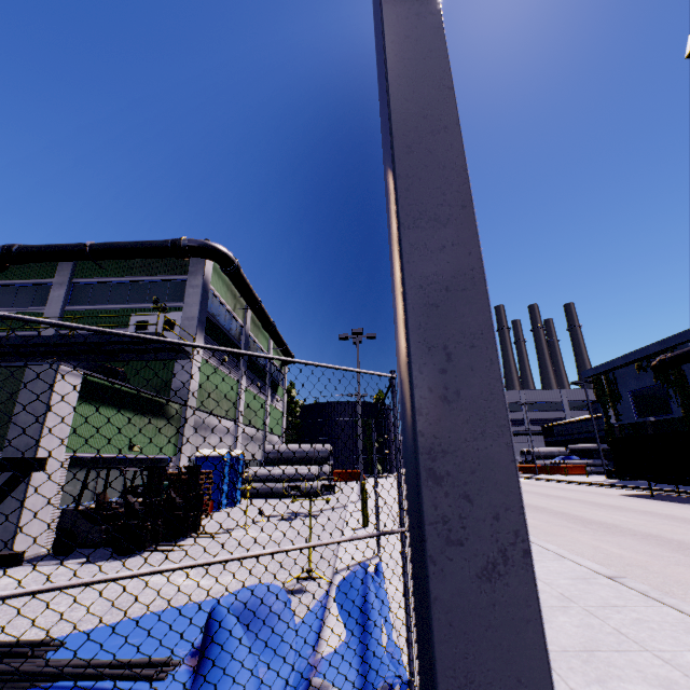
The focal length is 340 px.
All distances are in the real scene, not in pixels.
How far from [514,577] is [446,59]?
121 centimetres

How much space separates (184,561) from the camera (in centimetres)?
841

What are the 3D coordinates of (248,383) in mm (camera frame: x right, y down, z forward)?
(-7984, 3167, 28547)

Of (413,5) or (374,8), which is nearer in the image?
(413,5)

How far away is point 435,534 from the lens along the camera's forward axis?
0.57m

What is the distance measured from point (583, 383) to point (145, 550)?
42.1 meters

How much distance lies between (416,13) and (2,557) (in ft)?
41.3

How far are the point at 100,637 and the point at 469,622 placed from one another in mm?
6371

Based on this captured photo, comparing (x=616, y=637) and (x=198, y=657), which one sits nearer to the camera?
(x=198, y=657)

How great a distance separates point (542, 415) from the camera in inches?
2643

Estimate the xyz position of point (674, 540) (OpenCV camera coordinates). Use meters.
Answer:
(9.61, 5.71, 10.06)

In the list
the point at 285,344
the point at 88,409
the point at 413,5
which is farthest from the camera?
the point at 285,344

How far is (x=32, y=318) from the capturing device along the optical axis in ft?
7.47

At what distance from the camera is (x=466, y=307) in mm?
702

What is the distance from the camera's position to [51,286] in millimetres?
20594

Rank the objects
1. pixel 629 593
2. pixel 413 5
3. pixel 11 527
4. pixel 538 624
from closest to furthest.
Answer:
pixel 538 624 → pixel 413 5 → pixel 629 593 → pixel 11 527

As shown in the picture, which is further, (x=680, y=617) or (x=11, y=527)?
(x=11, y=527)

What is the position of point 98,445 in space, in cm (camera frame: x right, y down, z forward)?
(-846, 346, 1184)

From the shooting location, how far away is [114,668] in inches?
141

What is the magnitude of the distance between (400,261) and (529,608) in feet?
2.13

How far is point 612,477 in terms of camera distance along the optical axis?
1312 inches

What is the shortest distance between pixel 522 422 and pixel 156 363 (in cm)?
6710

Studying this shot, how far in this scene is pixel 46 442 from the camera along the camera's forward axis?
9.62 metres
